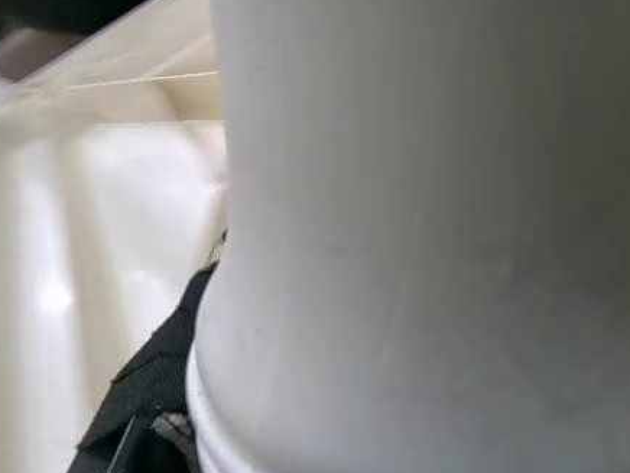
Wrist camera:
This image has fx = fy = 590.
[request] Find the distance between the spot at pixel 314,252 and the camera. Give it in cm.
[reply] 6.1 cm
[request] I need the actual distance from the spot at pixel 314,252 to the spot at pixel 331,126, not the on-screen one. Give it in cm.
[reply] 1.3 cm
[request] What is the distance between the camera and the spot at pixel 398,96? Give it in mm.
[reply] 52 mm
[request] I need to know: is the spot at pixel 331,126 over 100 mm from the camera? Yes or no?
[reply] No
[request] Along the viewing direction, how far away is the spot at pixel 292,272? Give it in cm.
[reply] 6.2 cm
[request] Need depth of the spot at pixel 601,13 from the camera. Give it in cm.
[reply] 4.7 cm
